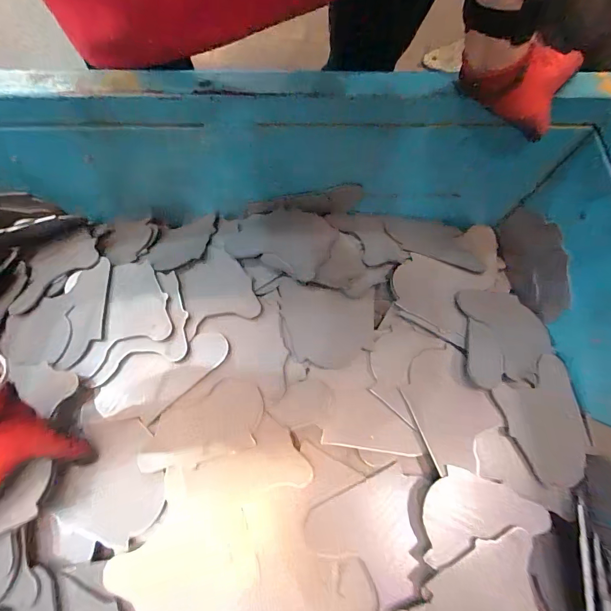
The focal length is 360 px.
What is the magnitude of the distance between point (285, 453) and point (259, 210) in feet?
1.166

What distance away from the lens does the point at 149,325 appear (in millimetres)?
427

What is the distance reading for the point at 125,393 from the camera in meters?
0.403

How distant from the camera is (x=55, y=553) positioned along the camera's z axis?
0.349 m

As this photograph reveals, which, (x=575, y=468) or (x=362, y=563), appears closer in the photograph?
(x=362, y=563)

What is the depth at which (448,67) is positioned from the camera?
0.903 metres

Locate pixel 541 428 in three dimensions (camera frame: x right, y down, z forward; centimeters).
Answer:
(26.7, 14.0, 40.5)

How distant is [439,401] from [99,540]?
38.3 cm

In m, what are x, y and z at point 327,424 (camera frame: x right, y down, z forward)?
(0.025, 0.133, 0.397)

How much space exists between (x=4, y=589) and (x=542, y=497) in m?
0.539

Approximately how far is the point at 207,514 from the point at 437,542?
0.229m

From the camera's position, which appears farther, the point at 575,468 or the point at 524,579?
the point at 575,468

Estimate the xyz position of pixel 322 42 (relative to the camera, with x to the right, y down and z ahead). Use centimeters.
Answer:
(4.0, -62.5, 85.0)

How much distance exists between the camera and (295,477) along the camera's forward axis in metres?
0.374

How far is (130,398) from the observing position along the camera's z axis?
0.401m

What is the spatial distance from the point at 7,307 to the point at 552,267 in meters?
0.745

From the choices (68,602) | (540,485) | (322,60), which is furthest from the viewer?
(322,60)

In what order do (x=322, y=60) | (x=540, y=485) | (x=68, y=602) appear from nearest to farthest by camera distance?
(x=68, y=602), (x=540, y=485), (x=322, y=60)

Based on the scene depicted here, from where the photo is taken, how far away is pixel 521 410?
40.9 cm

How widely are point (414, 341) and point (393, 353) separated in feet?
0.102

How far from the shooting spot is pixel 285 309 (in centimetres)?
45.2

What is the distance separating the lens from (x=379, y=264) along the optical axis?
0.495 meters

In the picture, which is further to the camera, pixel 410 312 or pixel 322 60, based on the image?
pixel 322 60
